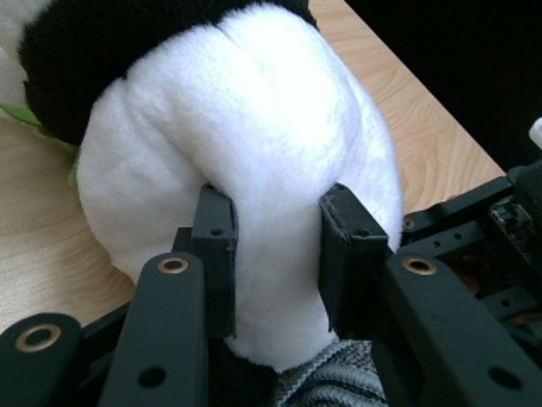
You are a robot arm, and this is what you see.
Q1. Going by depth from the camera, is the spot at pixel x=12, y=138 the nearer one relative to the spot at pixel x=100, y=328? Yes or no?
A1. No

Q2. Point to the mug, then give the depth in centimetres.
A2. I can't see the mug here.

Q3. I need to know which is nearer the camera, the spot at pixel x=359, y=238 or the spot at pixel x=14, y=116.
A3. The spot at pixel x=359, y=238

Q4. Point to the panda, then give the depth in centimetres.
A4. x=258, y=160, 9 cm

